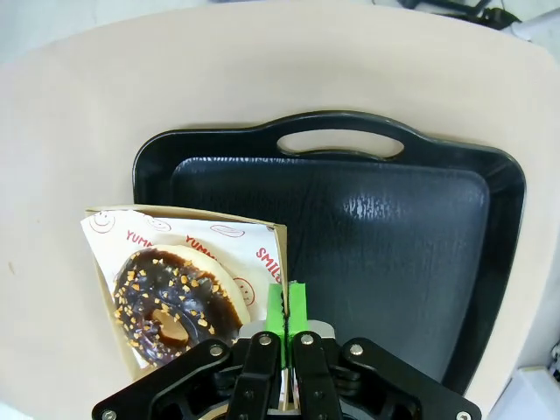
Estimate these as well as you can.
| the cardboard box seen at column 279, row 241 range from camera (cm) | 14.7 |
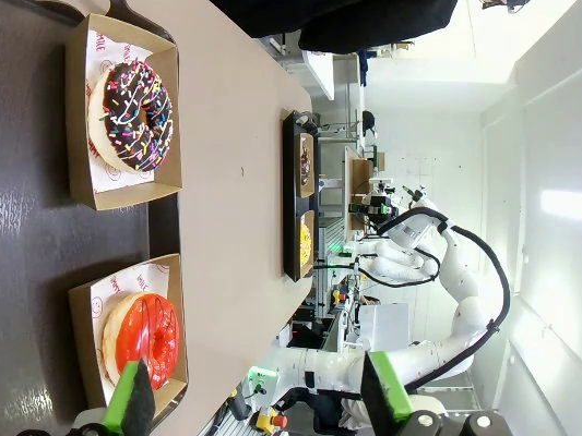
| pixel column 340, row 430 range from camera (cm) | 324.2 |
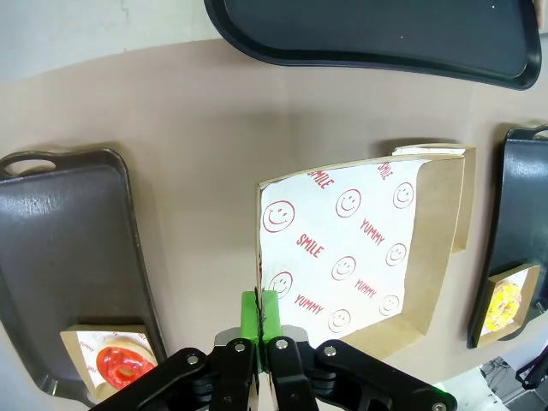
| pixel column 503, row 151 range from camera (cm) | 35.4 |
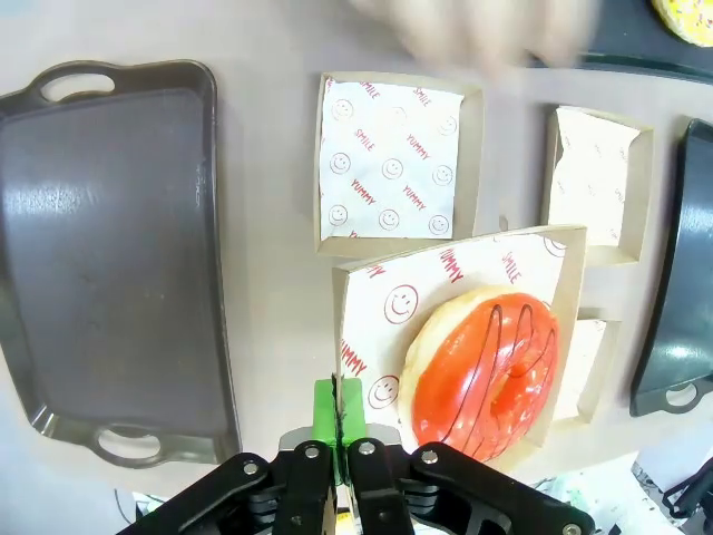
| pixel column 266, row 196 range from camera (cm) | 33.5 |
